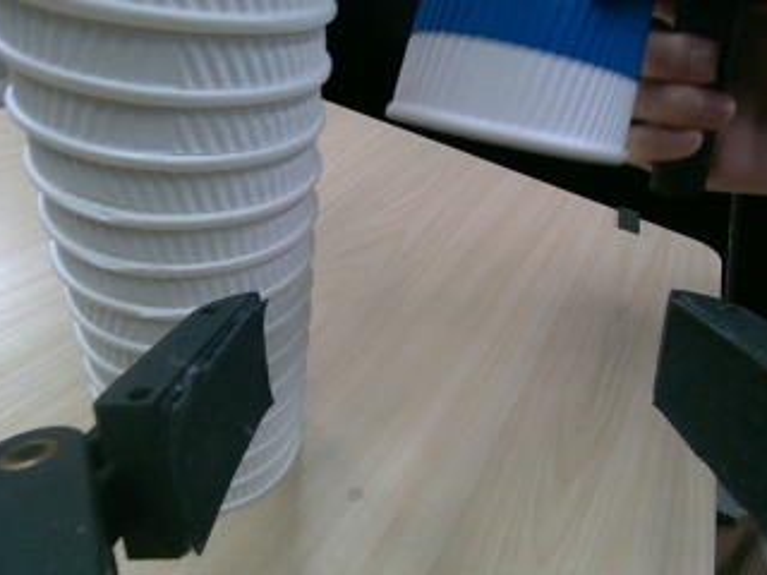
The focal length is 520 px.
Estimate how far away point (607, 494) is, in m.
0.249
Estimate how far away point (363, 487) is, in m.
0.230
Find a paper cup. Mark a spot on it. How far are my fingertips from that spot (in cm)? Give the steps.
Where the fingertips would meet: at (456, 322), depth ≈ 11.4 cm
Paper cup: at (518, 65), depth ≈ 13.5 cm
Forward = object depth - fingertip depth = 13.5 - 11.4 = 2.1 cm
Right of the fingertips ≈ 1.8 cm
Down from the fingertips ≈ -6.5 cm
Distance = sqrt(forward^2 + right^2 + down^2) = sqrt(2.1^2 + 1.8^2 + (-6.5)^2) = 7.1 cm
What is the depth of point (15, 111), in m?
0.118
